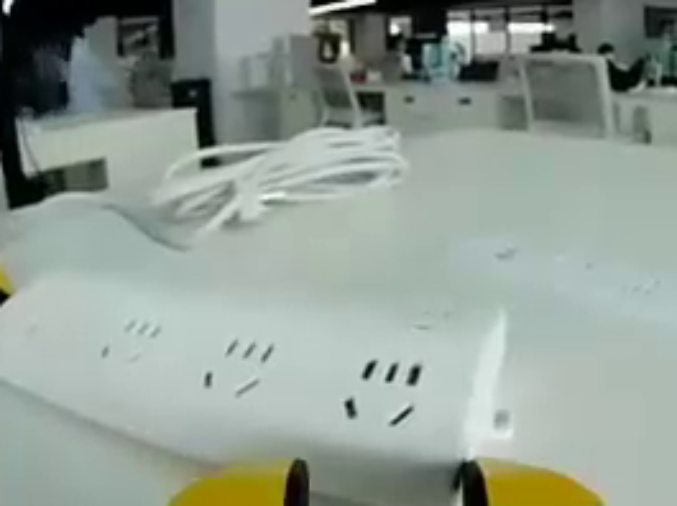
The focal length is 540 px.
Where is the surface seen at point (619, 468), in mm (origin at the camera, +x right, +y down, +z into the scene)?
(79, 63, 132)

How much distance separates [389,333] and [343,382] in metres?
0.02

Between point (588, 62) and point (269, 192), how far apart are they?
76.58 inches

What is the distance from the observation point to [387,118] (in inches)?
117.17

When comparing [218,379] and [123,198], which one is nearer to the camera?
[218,379]

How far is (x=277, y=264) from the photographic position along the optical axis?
0.32m

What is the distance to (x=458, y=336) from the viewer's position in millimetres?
151

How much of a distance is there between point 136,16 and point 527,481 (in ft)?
18.21

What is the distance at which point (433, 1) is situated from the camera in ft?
15.36

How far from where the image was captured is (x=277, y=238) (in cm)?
36.4

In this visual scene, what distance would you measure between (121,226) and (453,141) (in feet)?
1.63

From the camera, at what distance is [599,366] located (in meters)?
0.18

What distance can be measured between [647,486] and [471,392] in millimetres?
60

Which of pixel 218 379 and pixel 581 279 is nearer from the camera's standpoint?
pixel 218 379

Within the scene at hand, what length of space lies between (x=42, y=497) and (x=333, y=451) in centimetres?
9.3

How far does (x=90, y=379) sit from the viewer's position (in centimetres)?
17.1

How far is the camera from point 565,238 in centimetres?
32.4

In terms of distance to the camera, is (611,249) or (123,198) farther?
(123,198)

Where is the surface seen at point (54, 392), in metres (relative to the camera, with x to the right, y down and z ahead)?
(-0.106, 0.052, 0.178)

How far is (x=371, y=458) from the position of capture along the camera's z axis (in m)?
0.13

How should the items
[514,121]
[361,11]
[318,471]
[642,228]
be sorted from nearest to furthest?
[318,471] < [642,228] < [514,121] < [361,11]

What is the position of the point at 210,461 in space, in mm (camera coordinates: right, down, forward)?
(-39, 62, 151)

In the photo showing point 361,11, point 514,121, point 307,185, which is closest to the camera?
point 307,185
